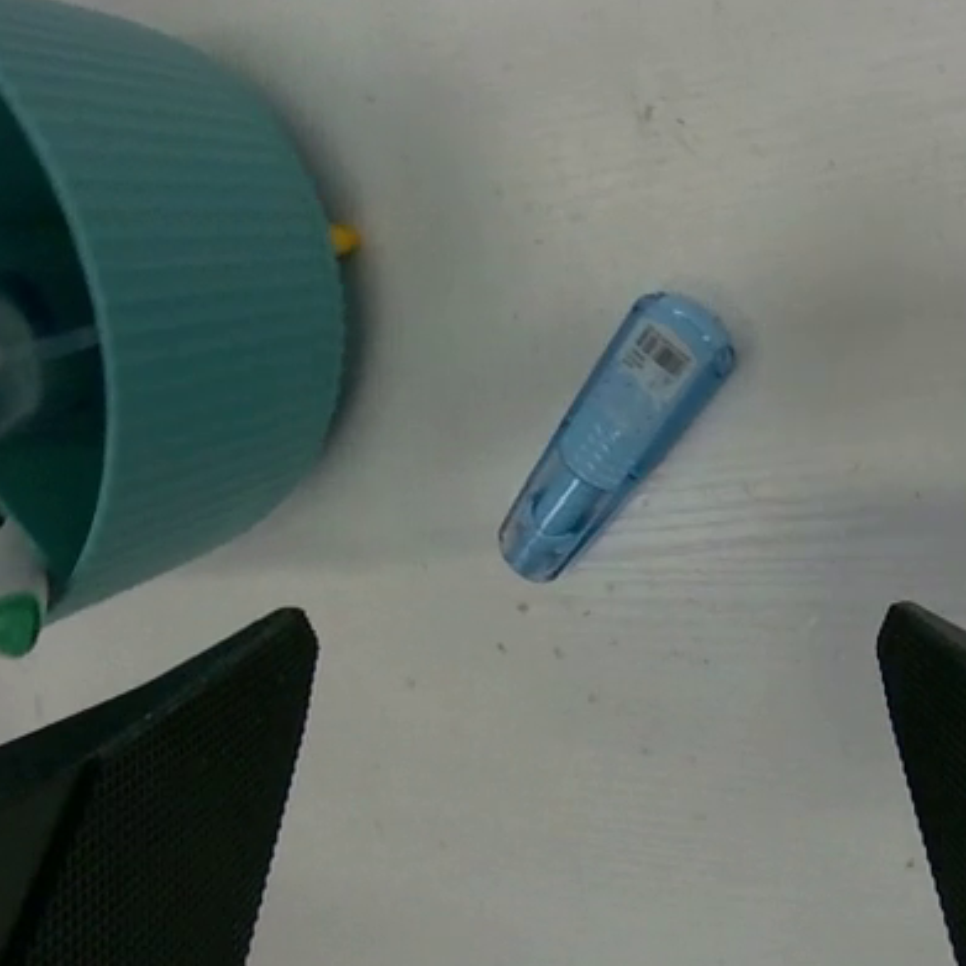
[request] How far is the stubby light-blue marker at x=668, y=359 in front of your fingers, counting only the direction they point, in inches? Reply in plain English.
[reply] The gripper's remaining advance to be level with the stubby light-blue marker at x=668, y=359 is 3.4 inches.
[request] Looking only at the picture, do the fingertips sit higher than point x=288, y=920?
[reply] Yes.
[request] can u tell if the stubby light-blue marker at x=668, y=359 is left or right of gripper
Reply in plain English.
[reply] To grasp the stubby light-blue marker at x=668, y=359, the jaws have to slide right.
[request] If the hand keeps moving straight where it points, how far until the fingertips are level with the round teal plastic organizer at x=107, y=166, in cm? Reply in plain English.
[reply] The remaining forward travel before the fingers are even with the round teal plastic organizer at x=107, y=166 is 8.4 centimeters.
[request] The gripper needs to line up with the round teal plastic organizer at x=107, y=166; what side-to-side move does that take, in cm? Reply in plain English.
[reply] To be in line with the round teal plastic organizer at x=107, y=166, the fingertips should slide 9.4 centimeters left.
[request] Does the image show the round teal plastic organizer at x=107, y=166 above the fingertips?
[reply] Yes.
